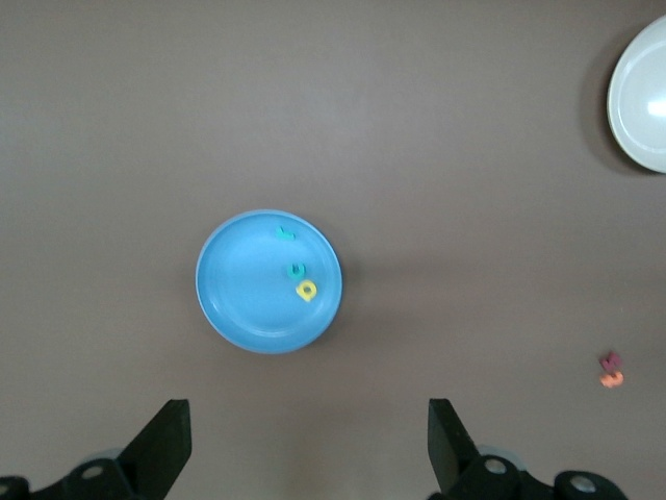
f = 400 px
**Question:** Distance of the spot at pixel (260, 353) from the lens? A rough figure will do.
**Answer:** 59 cm

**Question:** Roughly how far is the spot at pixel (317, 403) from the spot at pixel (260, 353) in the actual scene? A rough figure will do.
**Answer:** 12 cm

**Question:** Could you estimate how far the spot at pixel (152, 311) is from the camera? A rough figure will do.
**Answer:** 57 cm

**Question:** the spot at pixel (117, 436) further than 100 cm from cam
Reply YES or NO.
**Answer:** NO

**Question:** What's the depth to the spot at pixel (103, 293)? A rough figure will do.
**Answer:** 57 cm

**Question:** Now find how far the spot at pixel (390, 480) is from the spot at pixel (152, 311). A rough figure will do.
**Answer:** 45 cm

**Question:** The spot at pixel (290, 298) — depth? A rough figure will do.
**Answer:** 57 cm

